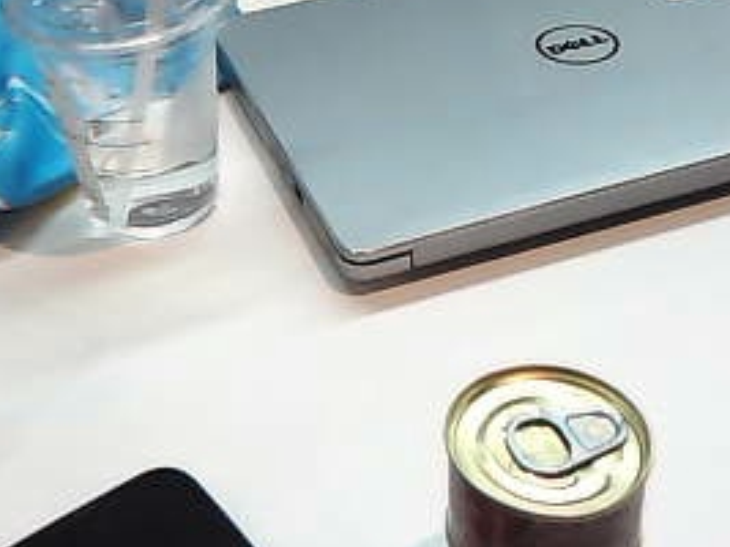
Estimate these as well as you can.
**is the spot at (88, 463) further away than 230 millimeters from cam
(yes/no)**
Yes.

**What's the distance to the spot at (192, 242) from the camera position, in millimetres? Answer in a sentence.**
The spot at (192, 242) is at a depth of 527 millimeters.

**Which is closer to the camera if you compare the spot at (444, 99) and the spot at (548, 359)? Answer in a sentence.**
Between the spot at (444, 99) and the spot at (548, 359), the lens is nearest to the spot at (548, 359).

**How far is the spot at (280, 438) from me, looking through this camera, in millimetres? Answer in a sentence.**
The z-distance from the camera to the spot at (280, 438) is 438 millimeters.

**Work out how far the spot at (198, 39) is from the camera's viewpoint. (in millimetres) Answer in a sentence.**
The spot at (198, 39) has a depth from the camera of 478 millimeters.

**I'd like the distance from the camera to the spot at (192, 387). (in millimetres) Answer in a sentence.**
Seen from the camera, the spot at (192, 387) lies at a depth of 460 millimeters.

